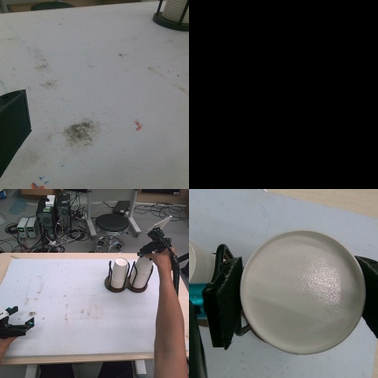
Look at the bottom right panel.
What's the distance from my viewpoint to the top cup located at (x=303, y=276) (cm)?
approx. 9.5 centimetres
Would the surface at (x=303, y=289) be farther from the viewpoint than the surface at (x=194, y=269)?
no
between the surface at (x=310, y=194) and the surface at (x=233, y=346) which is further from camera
the surface at (x=310, y=194)
